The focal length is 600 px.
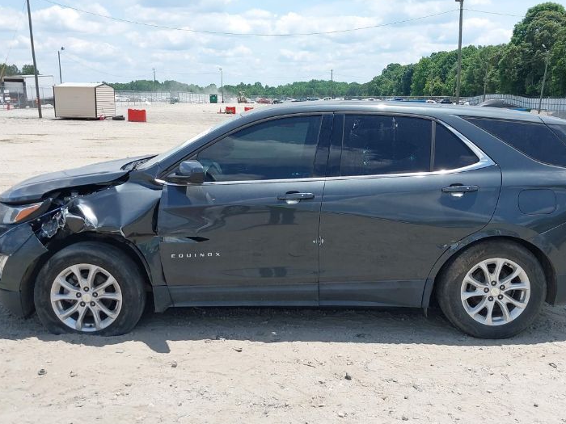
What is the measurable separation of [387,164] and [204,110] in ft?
225

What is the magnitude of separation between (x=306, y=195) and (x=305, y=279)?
0.64m

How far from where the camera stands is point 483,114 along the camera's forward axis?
4.82 m

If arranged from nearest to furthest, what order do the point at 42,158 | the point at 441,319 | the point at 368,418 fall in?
the point at 368,418
the point at 441,319
the point at 42,158

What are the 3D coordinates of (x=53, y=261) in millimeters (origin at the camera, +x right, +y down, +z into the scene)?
(-1723, 371, 4589)

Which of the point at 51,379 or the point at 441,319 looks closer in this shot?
the point at 51,379

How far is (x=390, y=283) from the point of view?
15.1ft

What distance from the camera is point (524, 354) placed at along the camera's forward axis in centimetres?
440

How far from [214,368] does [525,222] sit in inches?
99.9

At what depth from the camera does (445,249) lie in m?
4.55

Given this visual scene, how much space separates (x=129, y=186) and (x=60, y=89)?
128 feet

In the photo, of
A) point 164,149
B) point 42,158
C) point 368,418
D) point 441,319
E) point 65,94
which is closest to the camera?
point 368,418

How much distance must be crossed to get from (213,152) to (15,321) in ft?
7.11

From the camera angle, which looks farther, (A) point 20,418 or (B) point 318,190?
(B) point 318,190

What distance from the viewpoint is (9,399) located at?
149 inches

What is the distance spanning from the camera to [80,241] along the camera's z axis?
4705 mm

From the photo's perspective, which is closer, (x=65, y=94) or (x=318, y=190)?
(x=318, y=190)

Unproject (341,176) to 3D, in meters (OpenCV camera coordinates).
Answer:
(0.45, -0.27, 4.62)

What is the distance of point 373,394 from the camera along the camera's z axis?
380 cm

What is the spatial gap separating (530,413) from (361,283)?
1497mm

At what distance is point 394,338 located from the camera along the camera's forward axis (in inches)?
184

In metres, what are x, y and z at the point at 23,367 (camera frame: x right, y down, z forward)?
(-1.78, 1.07, 4.20)

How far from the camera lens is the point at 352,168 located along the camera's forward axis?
15.2 feet
